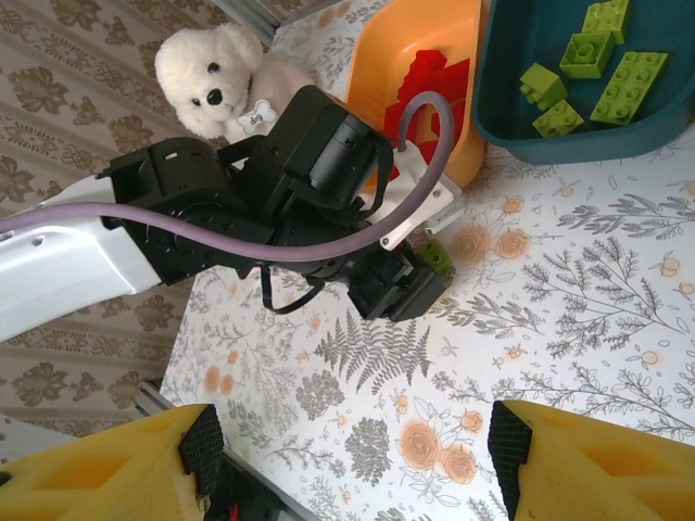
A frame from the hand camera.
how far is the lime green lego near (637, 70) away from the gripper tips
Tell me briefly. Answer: From the fingertips, the distance to the lime green lego near (637, 70) comes to 394 mm.
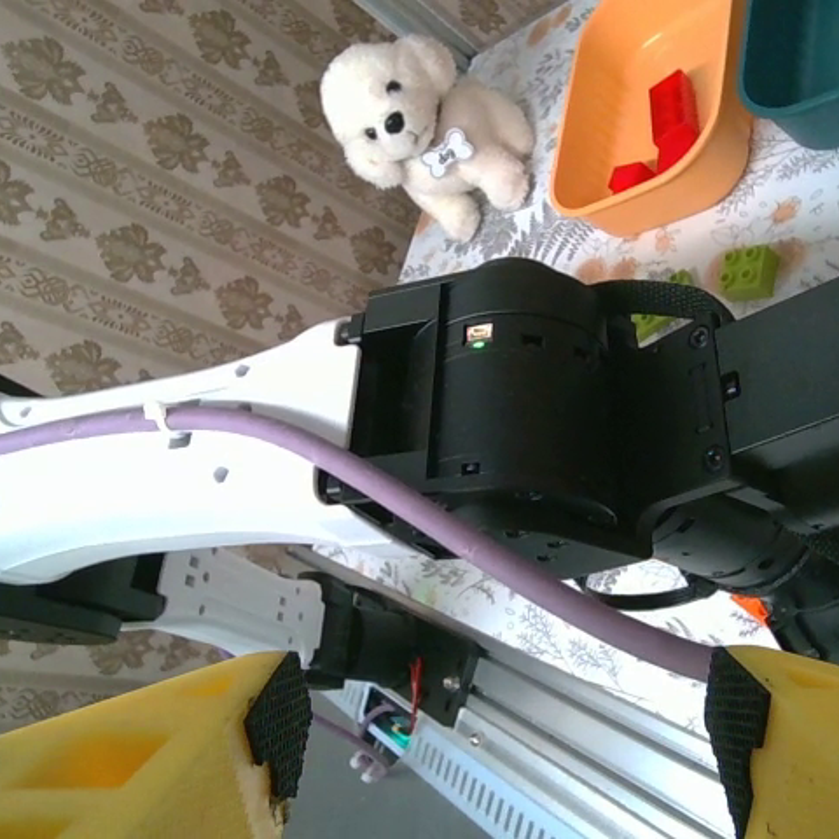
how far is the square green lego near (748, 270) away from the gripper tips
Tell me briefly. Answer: From the fingertips, the distance to the square green lego near (748, 270) comes to 423 mm.
